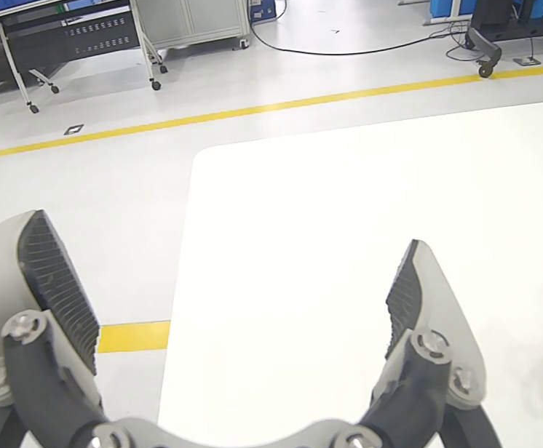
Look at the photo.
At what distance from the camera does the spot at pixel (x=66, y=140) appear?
207.4 centimeters
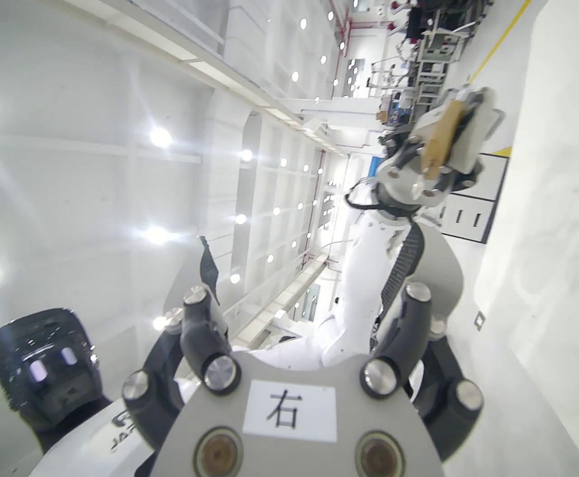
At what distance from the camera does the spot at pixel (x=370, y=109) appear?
493.8 centimeters
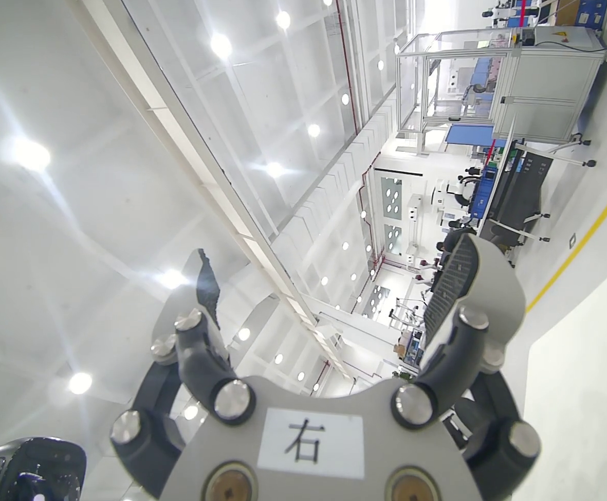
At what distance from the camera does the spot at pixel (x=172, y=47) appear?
265.1 centimeters
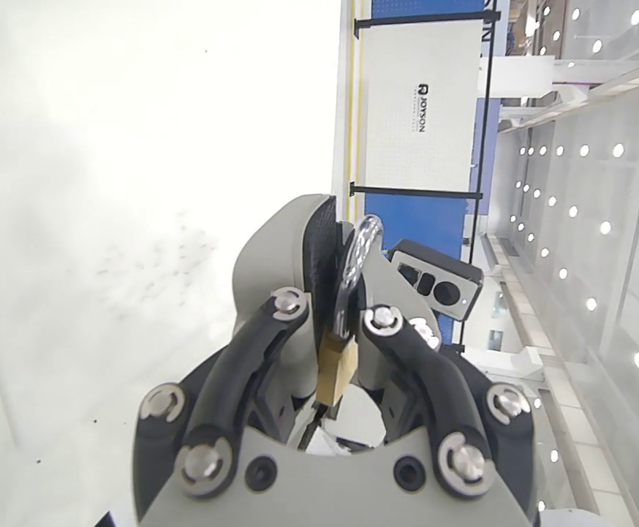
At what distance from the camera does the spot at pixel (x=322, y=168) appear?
64.4 centimeters
